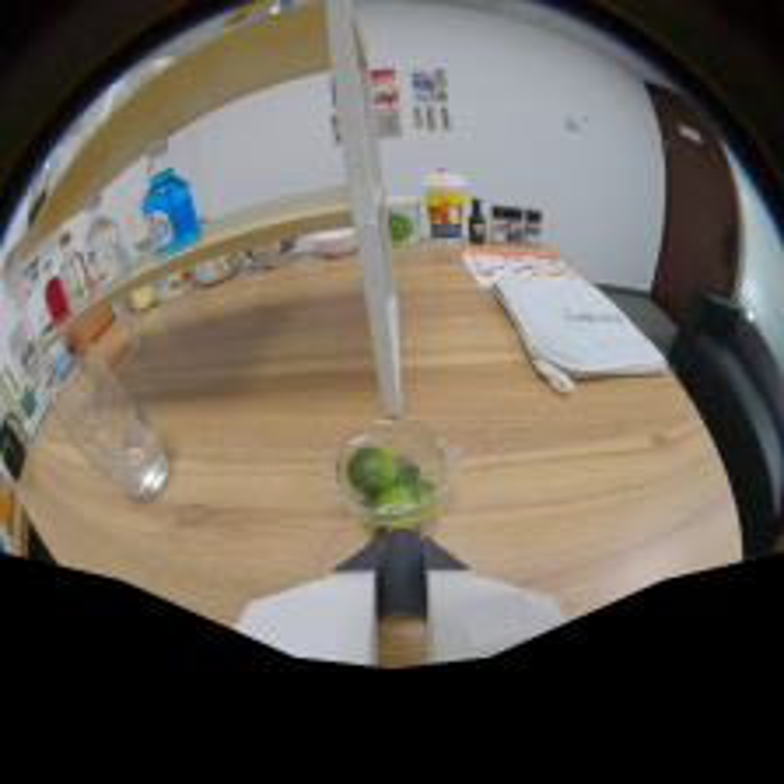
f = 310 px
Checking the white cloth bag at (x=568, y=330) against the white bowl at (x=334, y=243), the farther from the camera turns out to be the white bowl.
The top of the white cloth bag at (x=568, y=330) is 0.8 in above the tabletop.
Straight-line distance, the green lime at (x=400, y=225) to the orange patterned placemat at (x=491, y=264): 7.3 in.
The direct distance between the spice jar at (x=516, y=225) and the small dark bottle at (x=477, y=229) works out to 3.3 in.
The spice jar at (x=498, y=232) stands 3.0 in high.
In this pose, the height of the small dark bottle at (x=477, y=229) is 3.1 in.
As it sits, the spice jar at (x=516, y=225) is 2.9 in tall.
